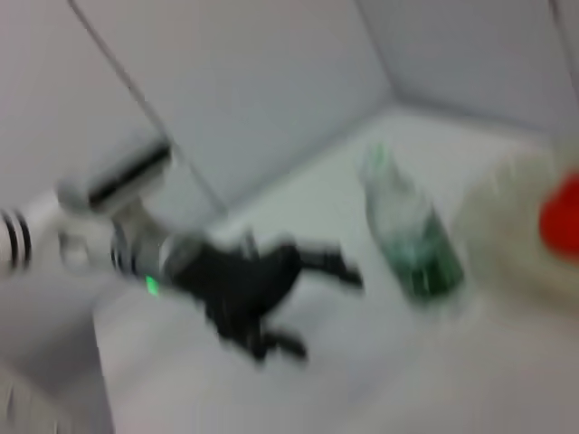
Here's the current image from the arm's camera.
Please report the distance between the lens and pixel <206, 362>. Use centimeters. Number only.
61
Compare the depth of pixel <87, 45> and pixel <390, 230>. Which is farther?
pixel <87, 45>
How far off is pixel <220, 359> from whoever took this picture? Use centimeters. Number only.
60
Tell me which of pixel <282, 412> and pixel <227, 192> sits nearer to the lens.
pixel <282, 412>
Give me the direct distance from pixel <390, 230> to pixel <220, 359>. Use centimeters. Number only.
27
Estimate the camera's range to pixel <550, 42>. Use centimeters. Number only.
56
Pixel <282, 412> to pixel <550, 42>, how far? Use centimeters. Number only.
45
